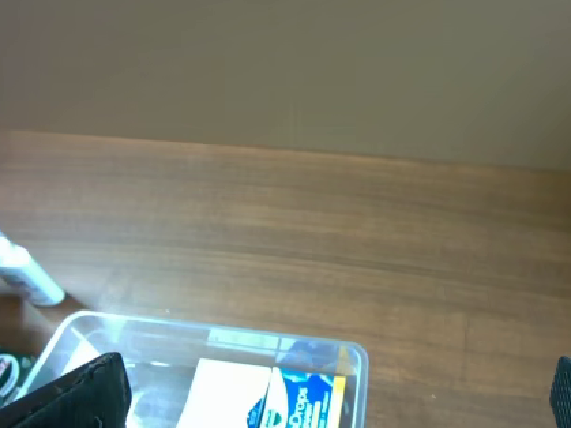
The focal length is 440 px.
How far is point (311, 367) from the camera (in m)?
0.476
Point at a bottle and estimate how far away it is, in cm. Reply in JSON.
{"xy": [6, 256], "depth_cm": 50.4}
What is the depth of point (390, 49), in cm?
61.3
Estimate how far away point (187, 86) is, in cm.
70.7
